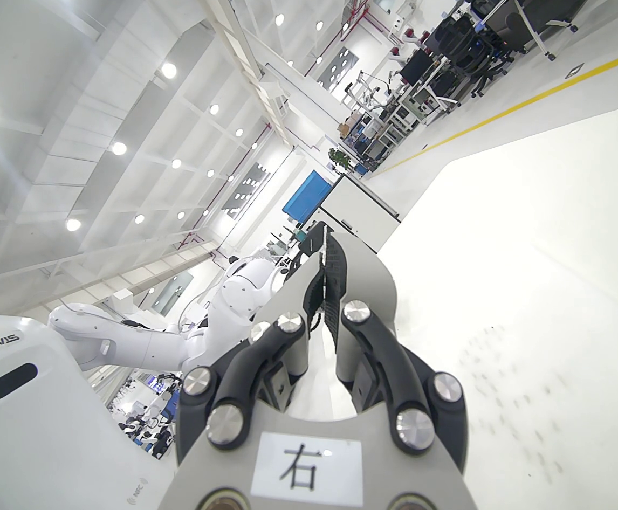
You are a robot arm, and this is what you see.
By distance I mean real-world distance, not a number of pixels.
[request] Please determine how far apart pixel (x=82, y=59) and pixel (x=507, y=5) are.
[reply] 4.47 m
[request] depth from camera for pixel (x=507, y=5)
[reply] 2.23 m
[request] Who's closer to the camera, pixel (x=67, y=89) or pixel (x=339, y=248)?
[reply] pixel (x=339, y=248)
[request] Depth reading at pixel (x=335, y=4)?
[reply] 4.88 m
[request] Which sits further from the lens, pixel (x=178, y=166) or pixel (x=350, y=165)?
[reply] pixel (x=350, y=165)
